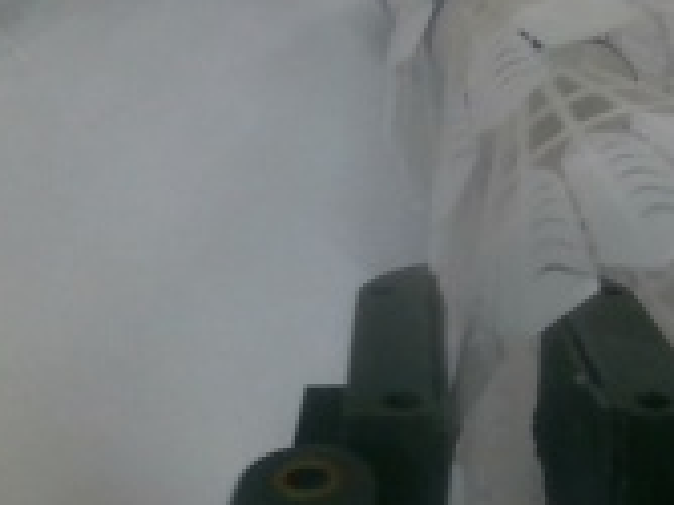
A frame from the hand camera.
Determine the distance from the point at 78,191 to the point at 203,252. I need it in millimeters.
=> 33 millimeters.
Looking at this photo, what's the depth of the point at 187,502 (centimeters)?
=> 13.4 centimeters.
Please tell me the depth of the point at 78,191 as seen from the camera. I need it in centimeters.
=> 17.7 centimeters.
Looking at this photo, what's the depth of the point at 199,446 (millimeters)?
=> 139 millimeters.
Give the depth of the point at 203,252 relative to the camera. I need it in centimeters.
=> 16.2 centimeters.
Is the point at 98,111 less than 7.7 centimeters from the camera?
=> No.
